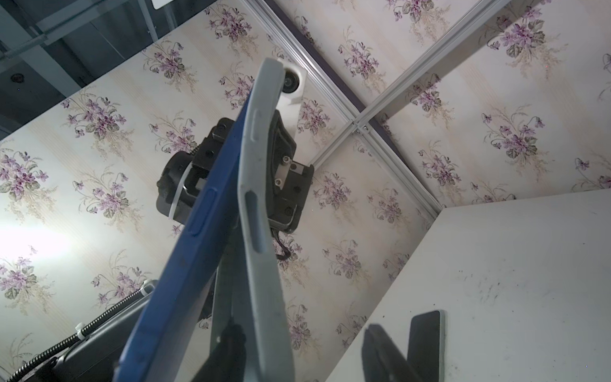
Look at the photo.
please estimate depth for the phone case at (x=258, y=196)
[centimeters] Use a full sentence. The camera depth at the phone case at (x=258, y=196) is 9.7 centimetres.
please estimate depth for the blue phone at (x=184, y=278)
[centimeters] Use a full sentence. The camera depth at the blue phone at (x=184, y=278) is 8.3 centimetres.
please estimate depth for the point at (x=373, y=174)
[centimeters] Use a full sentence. The camera depth at the point at (x=373, y=174) is 88.2 centimetres.
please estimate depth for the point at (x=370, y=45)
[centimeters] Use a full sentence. The camera depth at the point at (x=370, y=45) is 72.9 centimetres.
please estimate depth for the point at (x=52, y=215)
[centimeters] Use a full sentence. The camera depth at the point at (x=52, y=215) is 61.7 centimetres.
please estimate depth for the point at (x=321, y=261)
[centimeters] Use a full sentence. The camera depth at the point at (x=321, y=261) is 79.4 centimetres.
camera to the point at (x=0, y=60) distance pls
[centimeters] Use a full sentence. The depth of the point at (x=0, y=60) is 186.3 centimetres.
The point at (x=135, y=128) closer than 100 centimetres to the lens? Yes
